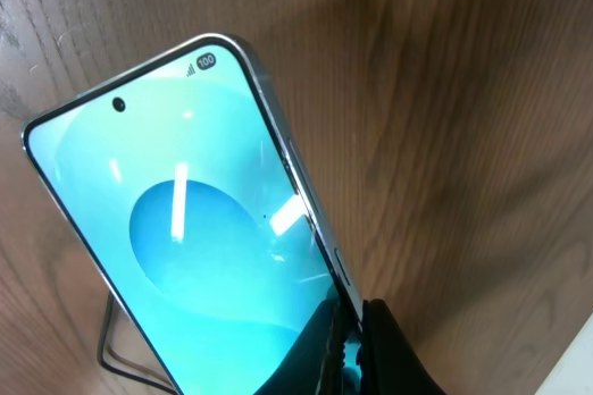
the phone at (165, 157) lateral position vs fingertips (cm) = 4 left
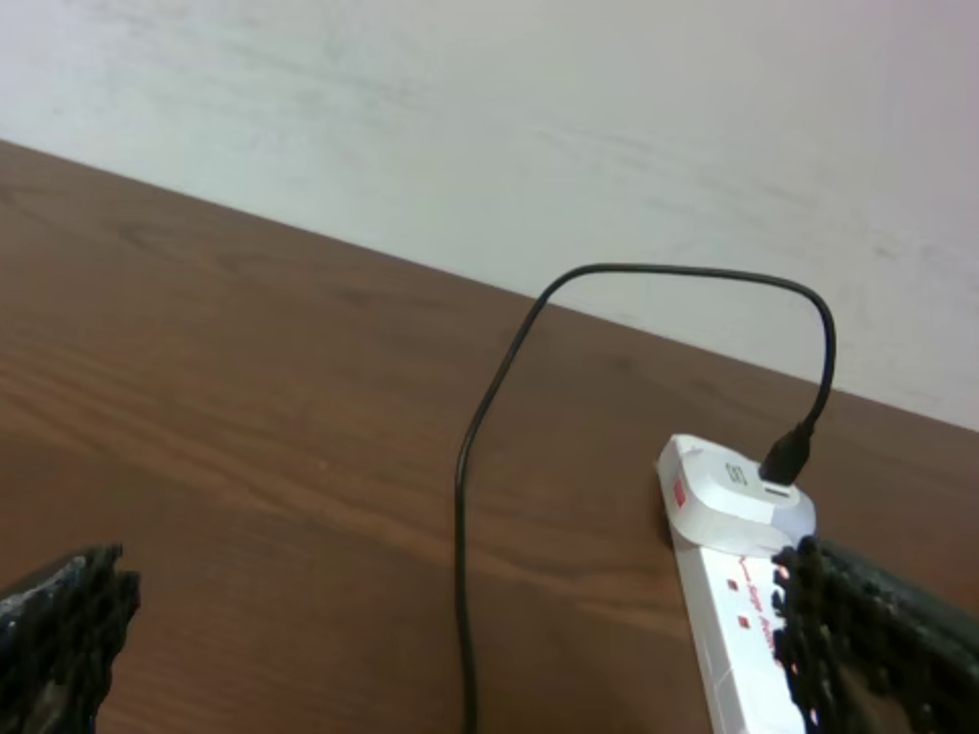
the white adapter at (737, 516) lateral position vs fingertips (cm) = 15 right
